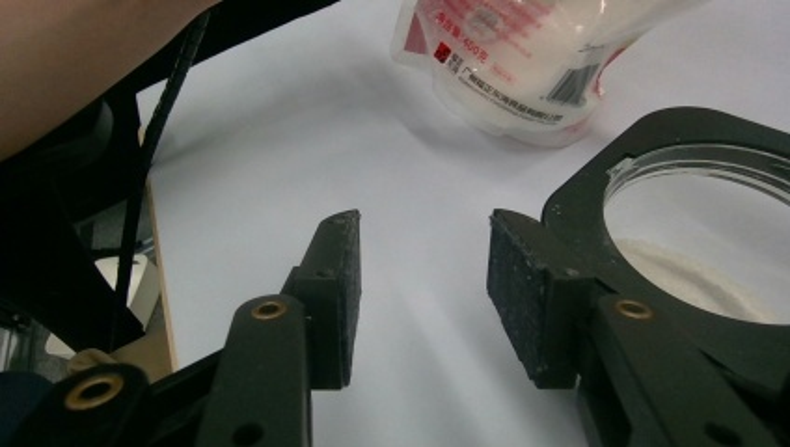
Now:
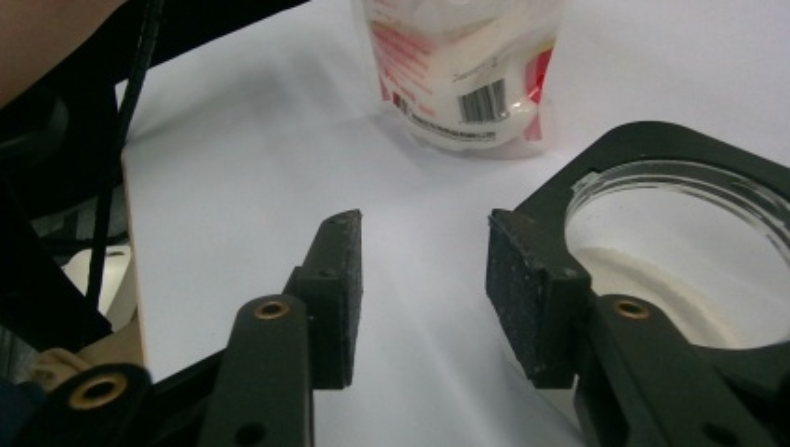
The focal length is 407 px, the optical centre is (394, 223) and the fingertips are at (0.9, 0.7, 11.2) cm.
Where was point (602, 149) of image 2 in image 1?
[636, 135]
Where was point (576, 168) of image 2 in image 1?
[611, 153]
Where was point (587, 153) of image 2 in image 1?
[622, 138]
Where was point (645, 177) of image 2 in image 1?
[681, 163]
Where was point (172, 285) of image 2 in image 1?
[197, 286]
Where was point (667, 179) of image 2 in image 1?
[704, 164]
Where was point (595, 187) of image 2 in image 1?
[631, 172]
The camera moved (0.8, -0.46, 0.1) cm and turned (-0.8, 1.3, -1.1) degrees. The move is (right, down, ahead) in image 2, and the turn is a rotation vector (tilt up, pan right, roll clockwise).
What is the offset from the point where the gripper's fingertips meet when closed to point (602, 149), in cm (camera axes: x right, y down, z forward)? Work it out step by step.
Same point in image 1: (636, 135)
Lens distortion: small
With the camera's turn undone = (636, 135) rotated by (0.8, -1.3, 1.1) degrees = (626, 135)
Parallax in x = 626 - 602 = 24 px
Pixels from centre = 626 - 394 = 232 px
Depth = (focal length × move right - pixels from centre × move ahead) / parallax = (407 × 0.8 - 232 × 0.1) / 24 = (325.6 - 23.2) / 24 = 302.4 / 24 = 12.6 cm
Right of the camera = (x - centre x) × depth / focal length = (602 - 394) × 12.6 / 407 = 6.4 cm
Down from the camera = (y - centre y) × depth / focal length = (149 - 223) × 12.6 / 407 = -2.3 cm
From the fingertips = (right, down, depth) - fingertips = (6.4, -2.3, 12.6) - (0.9, 0.7, 11.2) = (5.5, -3.0, 1.4) cm
If I closed now, would that point be between the fingertips? no
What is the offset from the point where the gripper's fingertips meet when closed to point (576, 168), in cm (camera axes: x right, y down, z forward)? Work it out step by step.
Same point in image 1: (611, 153)
Lens distortion: small
With the camera's turn undone = (611, 153) rotated by (0.8, -1.3, 1.1) degrees = (601, 152)
Parallax in x = 601 - 576 = 25 px
Pixels from centre = 601 - 394 = 207 px
Depth = (focal length × move right - pixels from centre × move ahead) / parallax = (407 × 0.8 - 207 × 0.1) / 25 = (325.6 - 20.7) / 25 = 304.9 / 25 = 12.2 cm
Right of the camera = (x - centre x) × depth / focal length = (576 - 394) × 12.2 / 407 = 5.5 cm
Down from the camera = (y - centre y) × depth / focal length = (168 - 223) × 12.2 / 407 = -1.6 cm
From the fingertips = (right, down, depth) - fingertips = (5.5, -1.6, 12.2) - (0.9, 0.7, 11.2) = (4.6, -2.3, 1.0) cm
If I closed now, would that point be between the fingertips? no
